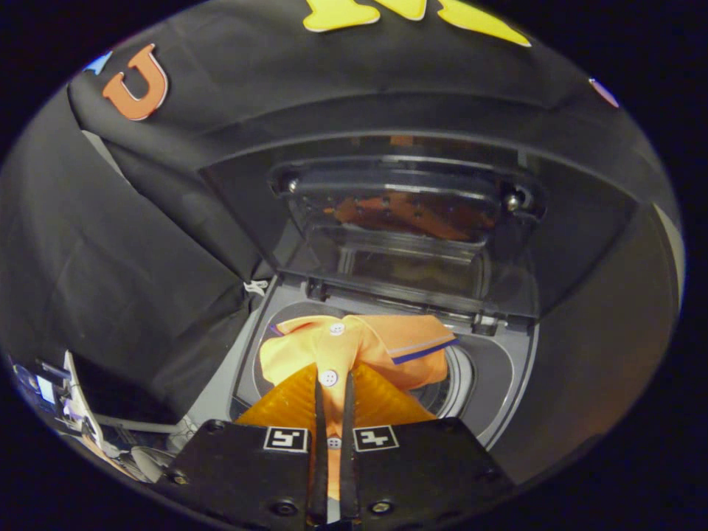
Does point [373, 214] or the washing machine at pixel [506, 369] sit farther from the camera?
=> The washing machine at pixel [506, 369] is the farther one.
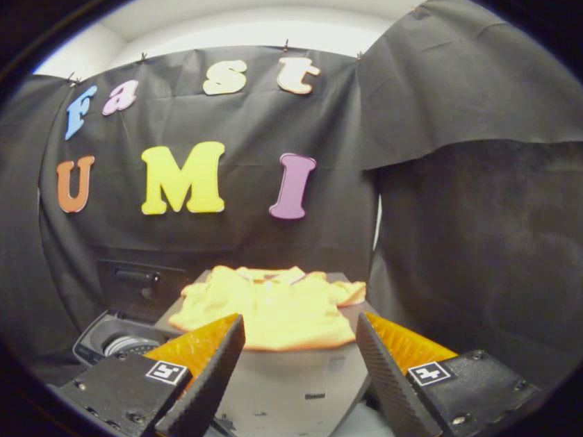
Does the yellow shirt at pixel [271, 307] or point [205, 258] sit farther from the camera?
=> Point [205, 258] is the farther one.
